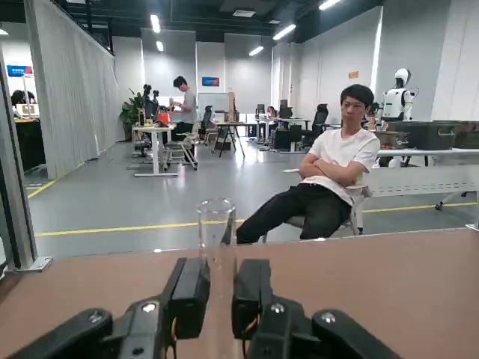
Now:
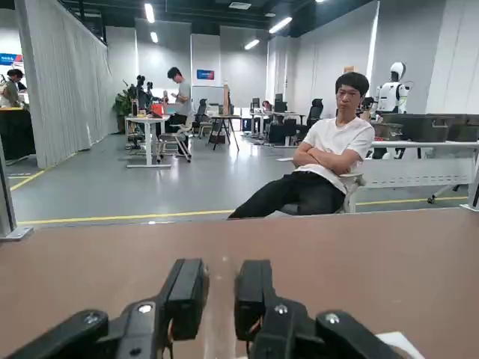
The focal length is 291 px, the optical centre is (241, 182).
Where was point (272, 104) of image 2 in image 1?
[277, 110]
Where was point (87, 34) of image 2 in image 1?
[94, 45]
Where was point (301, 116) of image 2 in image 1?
[307, 121]
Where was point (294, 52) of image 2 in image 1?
[298, 58]
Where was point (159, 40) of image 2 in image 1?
[164, 48]
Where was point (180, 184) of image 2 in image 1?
[187, 192]
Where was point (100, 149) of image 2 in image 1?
[108, 158]
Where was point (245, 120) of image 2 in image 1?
[250, 126]
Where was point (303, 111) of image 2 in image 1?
[308, 116]
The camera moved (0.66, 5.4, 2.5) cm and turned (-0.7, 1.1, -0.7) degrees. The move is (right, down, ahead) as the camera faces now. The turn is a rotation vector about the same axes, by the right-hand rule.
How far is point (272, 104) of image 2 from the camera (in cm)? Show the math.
In image 1: (277, 110)
Lens distortion: small
With the camera's turn undone = (277, 110) rotated by (0.7, -1.1, 0.7) degrees = (272, 107)
Parallax in y = 107 - 104 = 3 px, too small to triangulate
Estimated depth ≈ 691.4 cm
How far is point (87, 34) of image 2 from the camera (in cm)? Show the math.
In image 1: (94, 45)
Lens distortion: small
With the camera's turn undone = (94, 45) rotated by (0.7, -1.1, 0.7) degrees = (88, 37)
Parallax in y = 37 - 34 = 3 px, too small to triangulate
Estimated depth ≈ 552.9 cm
